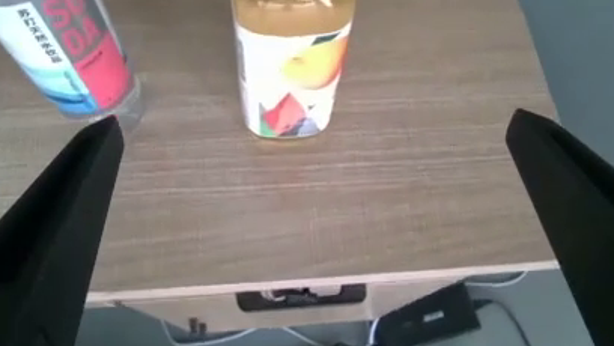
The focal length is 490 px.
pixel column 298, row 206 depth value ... 339 millimetres
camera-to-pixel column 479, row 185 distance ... 365 millimetres
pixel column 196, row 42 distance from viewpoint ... 373 millimetres
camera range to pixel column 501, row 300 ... 1003 millimetres
